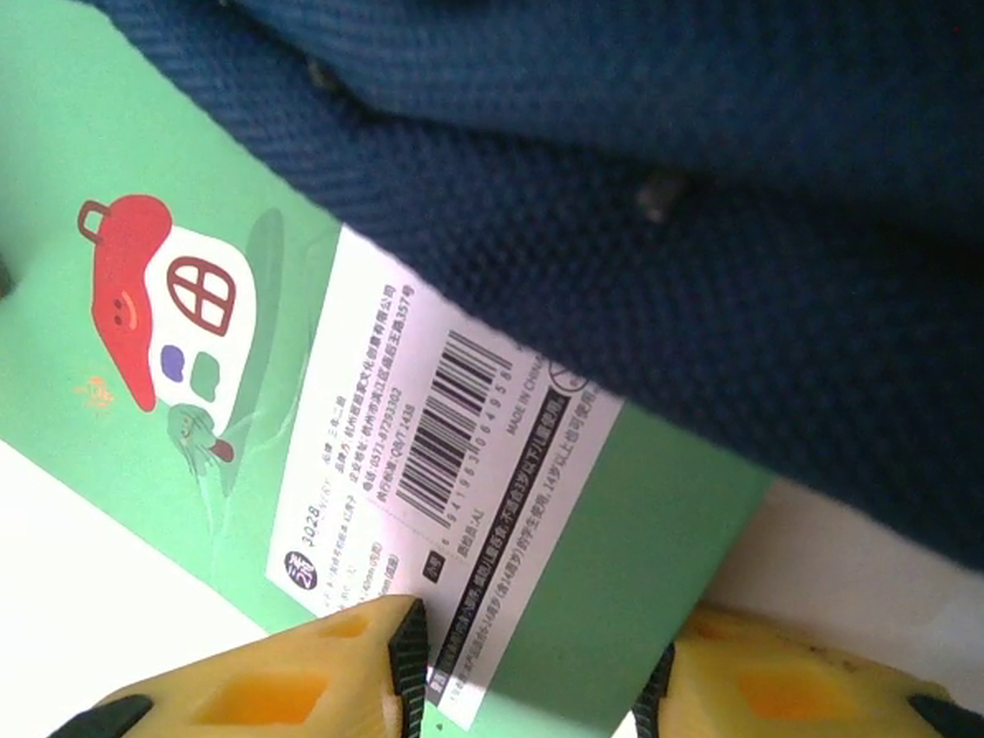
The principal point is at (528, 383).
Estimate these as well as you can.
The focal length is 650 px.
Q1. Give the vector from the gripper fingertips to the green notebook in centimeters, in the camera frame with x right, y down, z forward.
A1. -4.6, -3.8, 0.3

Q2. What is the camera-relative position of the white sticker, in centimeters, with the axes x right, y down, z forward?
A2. -1.0, 0.8, 8.2

